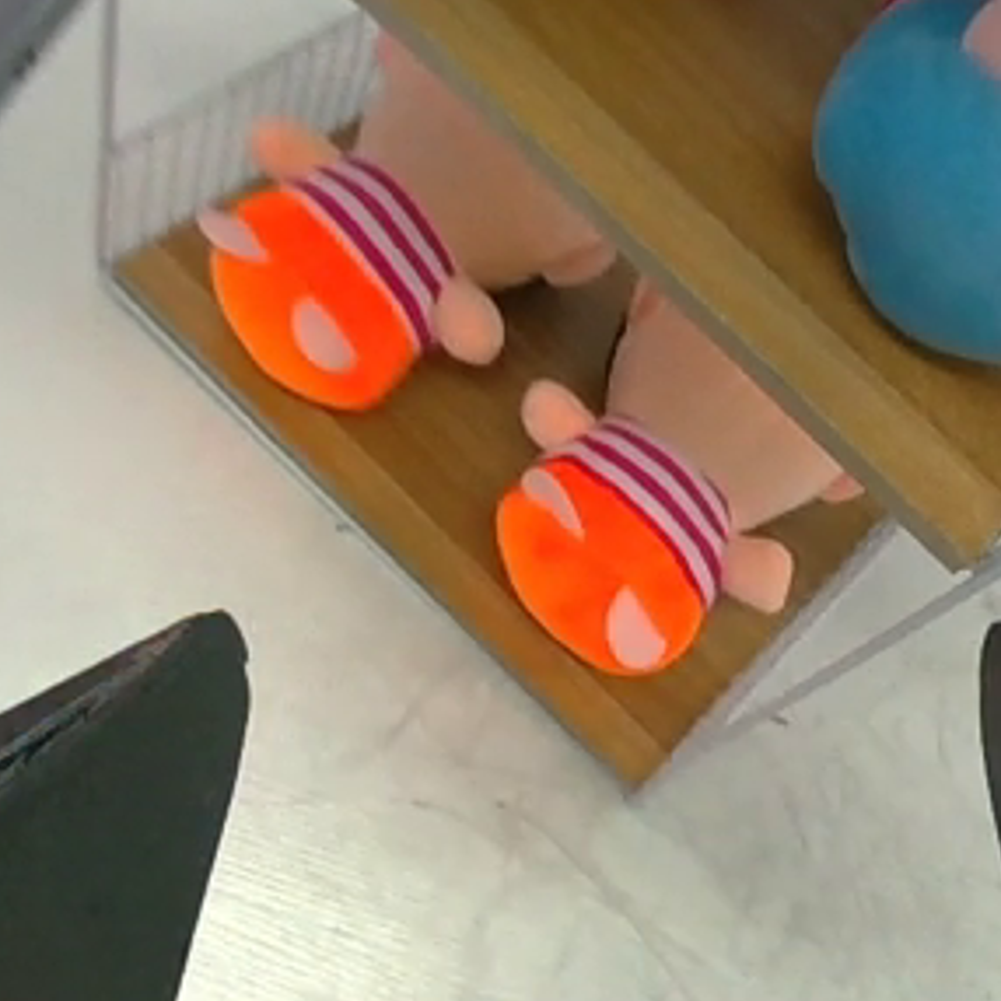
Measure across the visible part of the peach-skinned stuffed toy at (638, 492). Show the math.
True size ~ 11.5 cm
Edge pixels: (532, 387), (753, 607)
Size in pixels = sqrt((753 - 532)**2 + (607 - 387)**2) = 312 px
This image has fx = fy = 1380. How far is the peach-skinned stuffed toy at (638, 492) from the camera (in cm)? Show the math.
Distance = focal length * true size / size in pixels = 1380 * 11.5 / 312 = 50.9 cm
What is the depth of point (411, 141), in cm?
51.1
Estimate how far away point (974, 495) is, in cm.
32.6
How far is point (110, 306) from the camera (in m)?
0.544
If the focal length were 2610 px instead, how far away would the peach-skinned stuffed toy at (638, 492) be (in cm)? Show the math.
Distance = focal length * true size / size in pixels = 2610 * 11.5 / 312 = 96.2 cm
